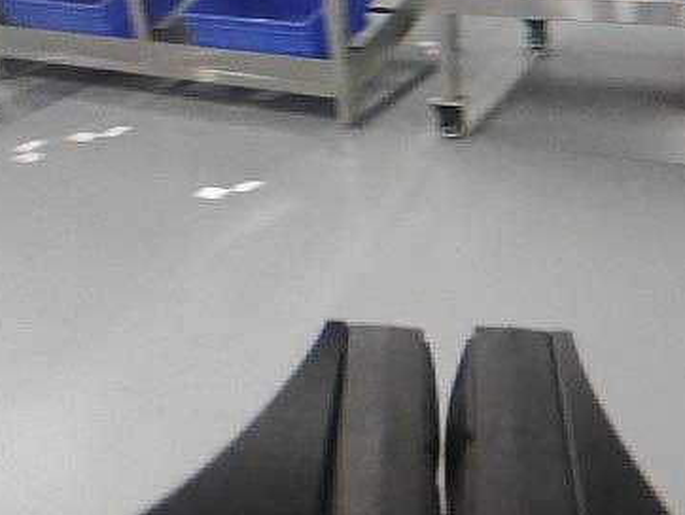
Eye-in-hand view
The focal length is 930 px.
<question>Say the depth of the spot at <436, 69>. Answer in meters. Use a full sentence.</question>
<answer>The range from the camera to the spot at <436, 69> is 2.648 m.</answer>
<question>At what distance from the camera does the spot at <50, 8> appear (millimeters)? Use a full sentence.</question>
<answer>Looking through the camera, the spot at <50, 8> is about 2664 mm away.</answer>
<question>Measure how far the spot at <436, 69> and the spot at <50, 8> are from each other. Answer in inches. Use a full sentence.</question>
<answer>Measured in 3D, the distance from the spot at <436, 69> to the spot at <50, 8> is 43.1 in.</answer>
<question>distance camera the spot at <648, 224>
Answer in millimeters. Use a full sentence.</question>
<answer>Along the camera's viewing axis, the spot at <648, 224> is 1807 mm out.</answer>
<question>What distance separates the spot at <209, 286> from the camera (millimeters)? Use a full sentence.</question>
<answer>The depth of the spot at <209, 286> is 1795 mm.</answer>
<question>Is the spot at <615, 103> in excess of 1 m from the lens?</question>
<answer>yes</answer>
